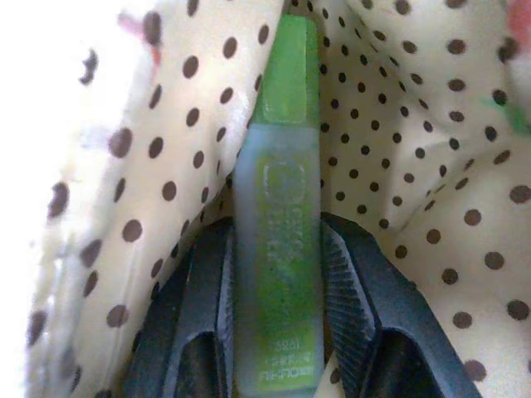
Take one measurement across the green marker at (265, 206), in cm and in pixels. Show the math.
True size ≈ 2.3 cm
Edge pixels: (236, 207), (319, 206)
Size in pixels = √((319 - 236)² + (207 - 206)²) = 83 px
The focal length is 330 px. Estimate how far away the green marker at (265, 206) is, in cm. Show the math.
Depth = focal length · true size / size in pixels = 330 · 2.3 / 83 = 9.1 cm
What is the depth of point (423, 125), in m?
0.097
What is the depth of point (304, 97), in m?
0.089
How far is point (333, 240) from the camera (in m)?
0.081
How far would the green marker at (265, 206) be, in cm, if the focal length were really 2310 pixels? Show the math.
Depth = focal length · true size / size in pixels = 2310 · 2.3 / 83 = 64.0 cm
